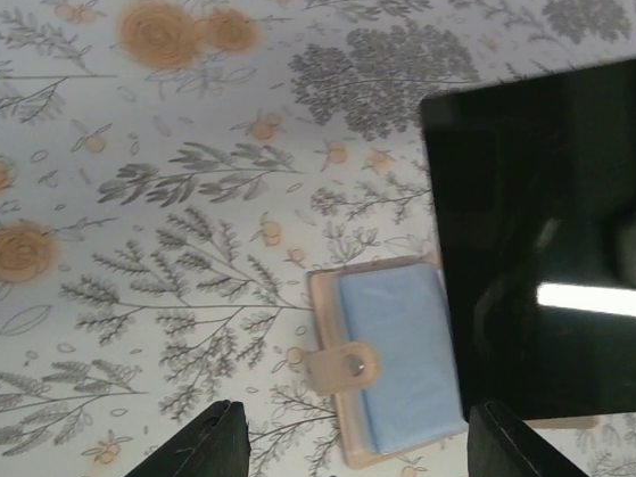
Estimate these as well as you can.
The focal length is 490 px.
* **sensor-to-surface at [318, 205] distance:** 29.0cm
* **nearest to cam (the surface at [296, 206]|the surface at [82, 455]):** the surface at [82, 455]
* **the surface at [281, 445] depth from viewpoint:** 24.3cm
* **the surface at [126, 377] depth estimate:** 23.1cm
* **the surface at [36, 110] range from camera:** 25.4cm
* **est. distance the surface at [126, 377] to the surface at [234, 270]:** 7.2cm
* **d(the surface at [318, 205], the surface at [281, 445]):** 13.2cm
